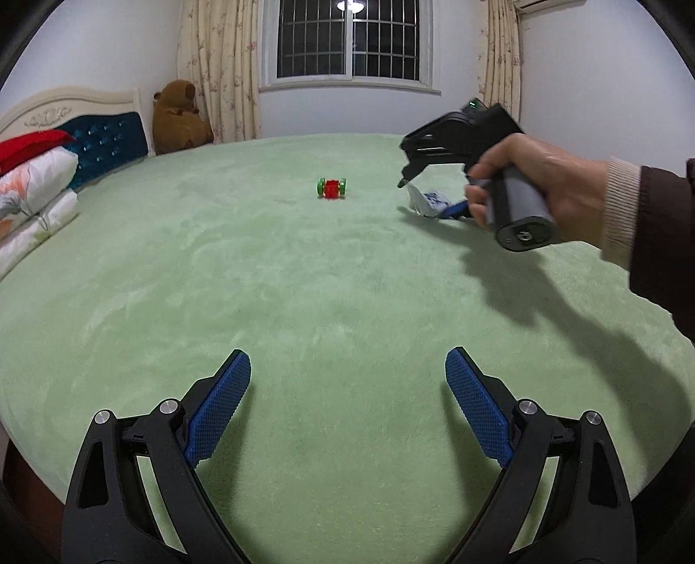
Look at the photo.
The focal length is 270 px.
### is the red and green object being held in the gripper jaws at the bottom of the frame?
No, it's resting on the green surface beyond the jaws.

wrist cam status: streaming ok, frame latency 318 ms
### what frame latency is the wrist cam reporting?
The wrist cam is reporting a frame latency of 318 ms.

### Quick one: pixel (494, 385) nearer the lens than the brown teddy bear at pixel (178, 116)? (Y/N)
Y

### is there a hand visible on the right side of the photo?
Yes, a hand comes in from the right holding a black and grey device.

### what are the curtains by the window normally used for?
They're normally used to block light and give privacy.

